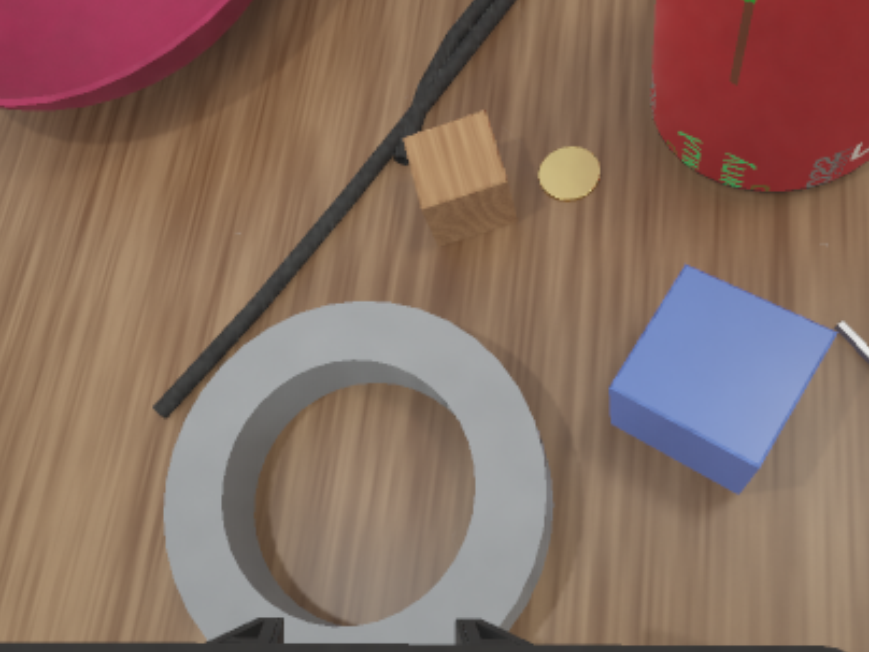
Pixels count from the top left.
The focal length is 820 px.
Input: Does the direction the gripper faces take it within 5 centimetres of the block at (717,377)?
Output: No
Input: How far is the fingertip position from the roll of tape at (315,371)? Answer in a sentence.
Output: That's about 11.3 centimetres.
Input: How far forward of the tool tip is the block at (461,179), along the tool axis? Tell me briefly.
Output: 10.7 centimetres.
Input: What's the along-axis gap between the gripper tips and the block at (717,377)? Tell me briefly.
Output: About 5.3 centimetres, forward only.
